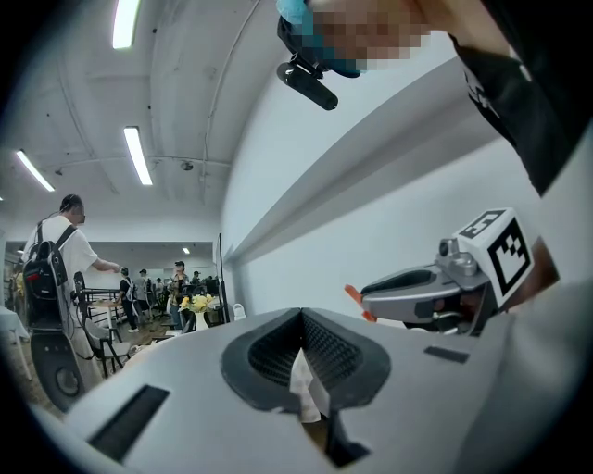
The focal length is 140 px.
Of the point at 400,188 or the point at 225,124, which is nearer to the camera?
the point at 400,188

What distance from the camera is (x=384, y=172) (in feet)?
1.312

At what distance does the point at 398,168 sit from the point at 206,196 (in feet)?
11.636

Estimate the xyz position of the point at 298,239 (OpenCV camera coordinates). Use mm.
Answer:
(2, 7, 793)

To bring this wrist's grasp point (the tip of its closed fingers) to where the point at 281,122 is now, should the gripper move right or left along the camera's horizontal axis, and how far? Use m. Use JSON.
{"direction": "left", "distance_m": 0.106}

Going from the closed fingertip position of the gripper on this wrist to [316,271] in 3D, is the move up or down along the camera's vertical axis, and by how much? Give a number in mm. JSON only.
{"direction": "down", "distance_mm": 114}

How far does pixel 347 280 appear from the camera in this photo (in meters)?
0.532

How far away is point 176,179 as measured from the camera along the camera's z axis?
216.8cm

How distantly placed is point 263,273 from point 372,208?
1.071 meters

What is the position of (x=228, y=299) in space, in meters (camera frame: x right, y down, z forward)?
(-1.669, 1.468, 2.979)

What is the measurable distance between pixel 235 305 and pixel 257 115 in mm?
1727

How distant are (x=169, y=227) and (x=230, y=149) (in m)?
2.349

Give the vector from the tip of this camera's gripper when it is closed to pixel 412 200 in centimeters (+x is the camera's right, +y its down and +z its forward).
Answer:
(32.6, -16.4, 22.6)

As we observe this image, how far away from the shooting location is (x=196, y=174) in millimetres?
2244

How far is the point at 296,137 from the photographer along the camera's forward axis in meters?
0.528

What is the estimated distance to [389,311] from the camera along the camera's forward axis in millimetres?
120

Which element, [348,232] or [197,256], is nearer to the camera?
[348,232]

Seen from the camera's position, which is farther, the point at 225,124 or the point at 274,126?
the point at 225,124

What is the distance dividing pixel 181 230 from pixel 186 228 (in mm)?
139

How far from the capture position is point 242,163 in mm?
1370

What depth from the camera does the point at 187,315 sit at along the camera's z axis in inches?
61.16

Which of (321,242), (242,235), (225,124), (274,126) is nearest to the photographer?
(321,242)

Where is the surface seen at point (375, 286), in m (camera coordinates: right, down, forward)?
(0.097, 0.061, 0.158)

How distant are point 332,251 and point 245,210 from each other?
0.874 meters

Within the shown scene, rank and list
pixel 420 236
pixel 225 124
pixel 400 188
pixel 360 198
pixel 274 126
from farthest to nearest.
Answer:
pixel 225 124, pixel 274 126, pixel 360 198, pixel 400 188, pixel 420 236

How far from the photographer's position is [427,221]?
0.305 metres

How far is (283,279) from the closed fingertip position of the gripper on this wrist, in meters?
0.881
